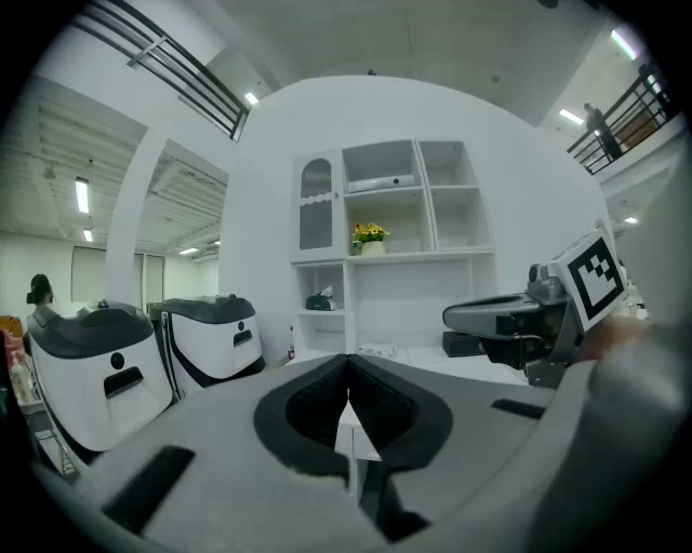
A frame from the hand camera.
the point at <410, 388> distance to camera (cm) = 6.0
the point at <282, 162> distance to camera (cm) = 118.4
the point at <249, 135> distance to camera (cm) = 138.8
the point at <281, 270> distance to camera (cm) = 113.0
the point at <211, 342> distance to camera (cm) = 63.4
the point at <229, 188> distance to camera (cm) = 138.7
